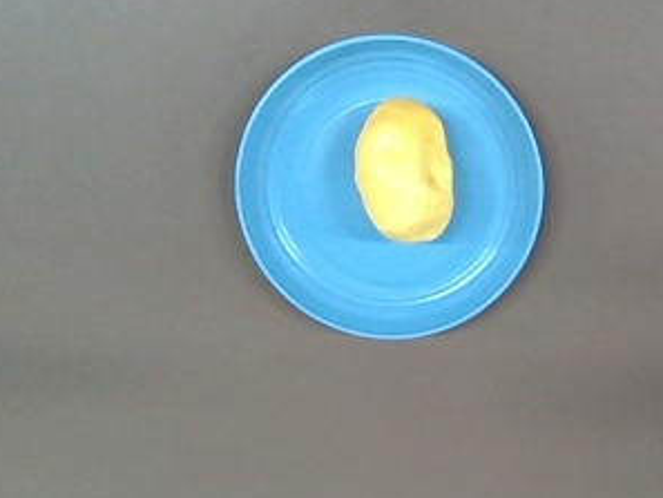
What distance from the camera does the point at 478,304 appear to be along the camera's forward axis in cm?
57.3

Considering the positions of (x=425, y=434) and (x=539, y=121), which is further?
(x=425, y=434)

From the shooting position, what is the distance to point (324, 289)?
23.39 inches

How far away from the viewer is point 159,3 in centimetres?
58.2

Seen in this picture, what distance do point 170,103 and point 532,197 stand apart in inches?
9.61

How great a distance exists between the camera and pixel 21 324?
0.64 metres

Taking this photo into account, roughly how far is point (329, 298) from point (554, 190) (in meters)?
0.17

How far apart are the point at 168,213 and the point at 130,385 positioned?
12.8cm

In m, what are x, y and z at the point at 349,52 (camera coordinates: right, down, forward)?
(0.013, -0.124, 0.560)

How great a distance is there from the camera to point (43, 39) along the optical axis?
1.960 feet

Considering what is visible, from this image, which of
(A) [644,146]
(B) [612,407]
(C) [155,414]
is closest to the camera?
(A) [644,146]

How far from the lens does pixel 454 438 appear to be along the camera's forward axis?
61.6 cm

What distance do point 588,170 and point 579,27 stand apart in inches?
3.68

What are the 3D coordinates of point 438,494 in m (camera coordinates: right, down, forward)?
(0.079, 0.181, 0.627)

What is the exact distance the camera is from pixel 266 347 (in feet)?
2.04

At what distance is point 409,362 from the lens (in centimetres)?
60.9

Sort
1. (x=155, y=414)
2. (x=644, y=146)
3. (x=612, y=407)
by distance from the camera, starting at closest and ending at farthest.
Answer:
(x=644, y=146), (x=612, y=407), (x=155, y=414)

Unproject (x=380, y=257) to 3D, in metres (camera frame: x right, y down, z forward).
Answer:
(0.035, 0.006, 0.589)

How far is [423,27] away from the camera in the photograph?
56.1 centimetres

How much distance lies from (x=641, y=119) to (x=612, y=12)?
0.07 m

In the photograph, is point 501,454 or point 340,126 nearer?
point 340,126

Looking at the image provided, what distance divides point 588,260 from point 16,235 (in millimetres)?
388

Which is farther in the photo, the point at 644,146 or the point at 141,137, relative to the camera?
the point at 141,137
